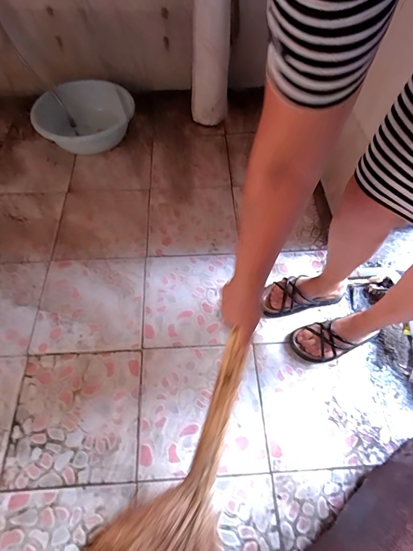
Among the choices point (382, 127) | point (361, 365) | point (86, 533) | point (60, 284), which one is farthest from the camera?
point (60, 284)

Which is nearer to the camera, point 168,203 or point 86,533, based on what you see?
point 86,533

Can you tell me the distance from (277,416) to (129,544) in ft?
1.304

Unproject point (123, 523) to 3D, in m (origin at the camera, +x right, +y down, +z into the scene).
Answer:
(-0.162, 0.484, 0.609)

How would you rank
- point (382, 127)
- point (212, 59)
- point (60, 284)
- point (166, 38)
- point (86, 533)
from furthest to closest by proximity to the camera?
point (166, 38), point (212, 59), point (60, 284), point (86, 533), point (382, 127)

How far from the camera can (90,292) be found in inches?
36.01

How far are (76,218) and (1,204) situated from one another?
0.879 feet

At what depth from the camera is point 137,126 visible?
50.35 inches

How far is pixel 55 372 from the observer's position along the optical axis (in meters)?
0.795

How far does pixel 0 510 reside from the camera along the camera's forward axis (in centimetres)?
65.3

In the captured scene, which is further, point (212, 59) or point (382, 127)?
point (212, 59)

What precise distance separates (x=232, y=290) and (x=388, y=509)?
1.531 ft

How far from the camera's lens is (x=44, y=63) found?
4.102ft

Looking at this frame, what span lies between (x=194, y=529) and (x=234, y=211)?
858mm

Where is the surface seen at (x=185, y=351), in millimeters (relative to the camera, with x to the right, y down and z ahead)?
(-56, 201, 828)

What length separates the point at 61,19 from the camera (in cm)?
116.2

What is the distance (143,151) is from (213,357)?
2.810 feet

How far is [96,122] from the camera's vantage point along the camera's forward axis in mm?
1250

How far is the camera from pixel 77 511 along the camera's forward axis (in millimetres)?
656

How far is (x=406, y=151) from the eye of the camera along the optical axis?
1.561ft

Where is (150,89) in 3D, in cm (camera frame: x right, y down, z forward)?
(-23.6, -78.9, 132.0)

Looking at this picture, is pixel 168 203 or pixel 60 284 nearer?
pixel 60 284

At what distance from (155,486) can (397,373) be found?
0.652 metres
